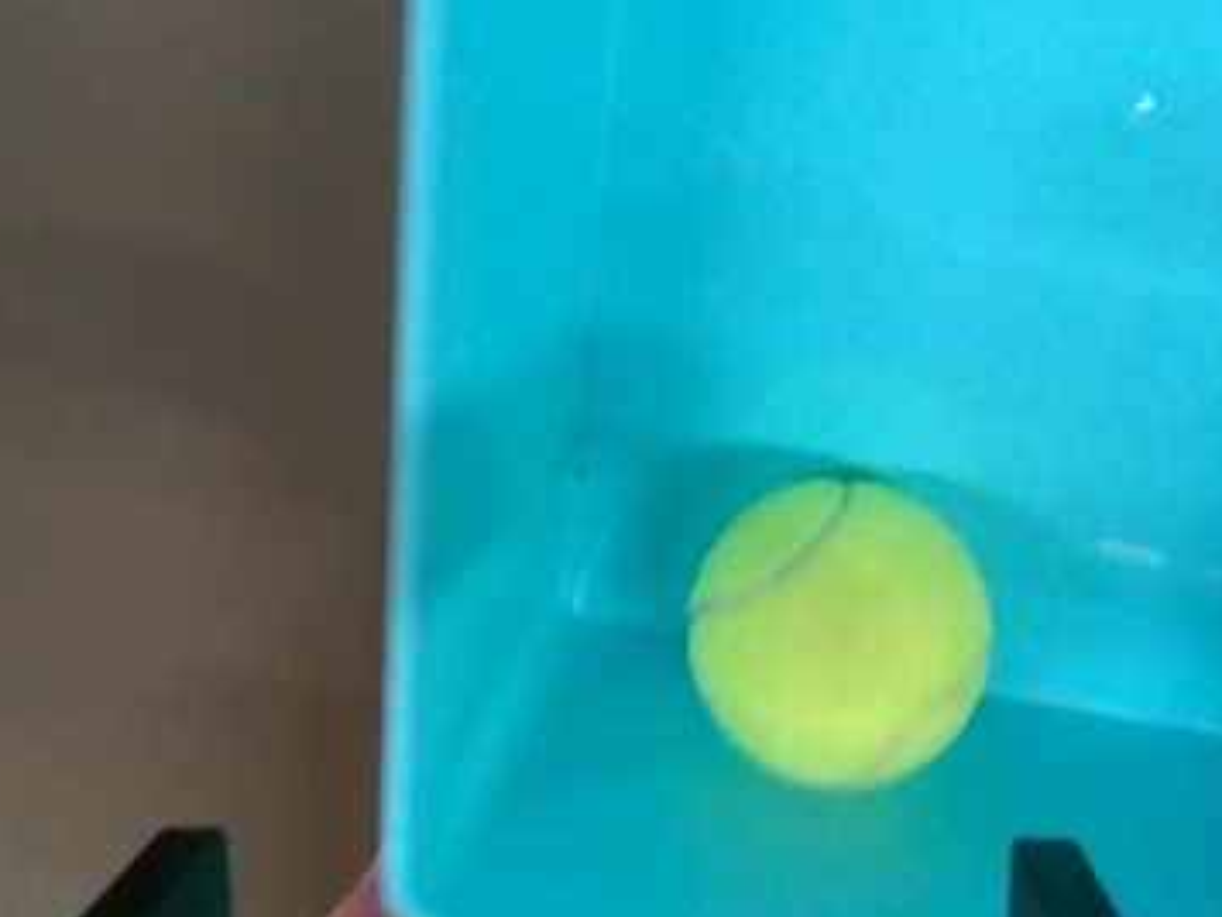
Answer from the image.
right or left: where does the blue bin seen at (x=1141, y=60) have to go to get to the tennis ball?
left
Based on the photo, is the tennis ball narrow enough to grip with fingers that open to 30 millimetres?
No.
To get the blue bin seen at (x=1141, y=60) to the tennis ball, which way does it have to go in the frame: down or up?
down
